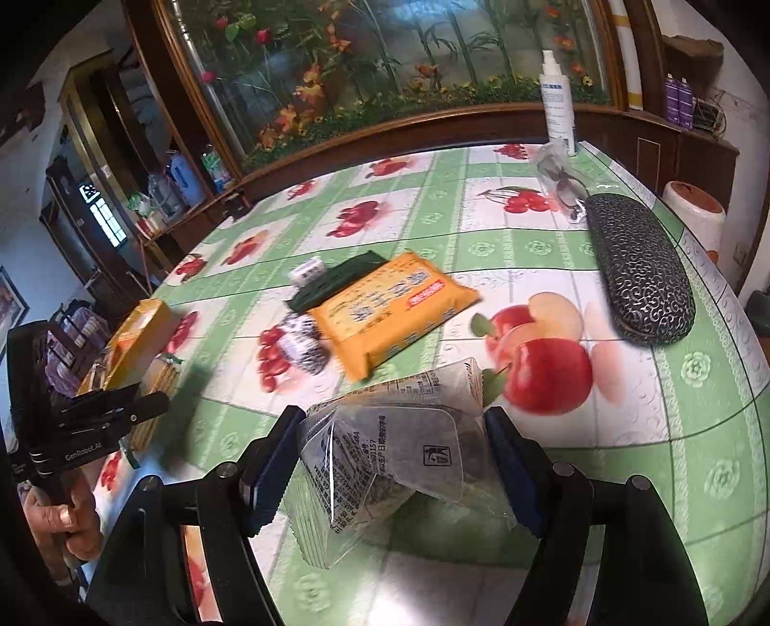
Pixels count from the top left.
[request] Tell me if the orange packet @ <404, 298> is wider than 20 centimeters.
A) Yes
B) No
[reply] B
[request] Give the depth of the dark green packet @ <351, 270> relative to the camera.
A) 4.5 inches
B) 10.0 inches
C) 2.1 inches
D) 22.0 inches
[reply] B
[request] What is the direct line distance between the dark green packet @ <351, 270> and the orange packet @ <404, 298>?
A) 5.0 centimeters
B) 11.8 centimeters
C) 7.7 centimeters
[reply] C
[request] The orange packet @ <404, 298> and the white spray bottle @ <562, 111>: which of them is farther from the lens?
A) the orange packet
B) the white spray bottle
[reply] B
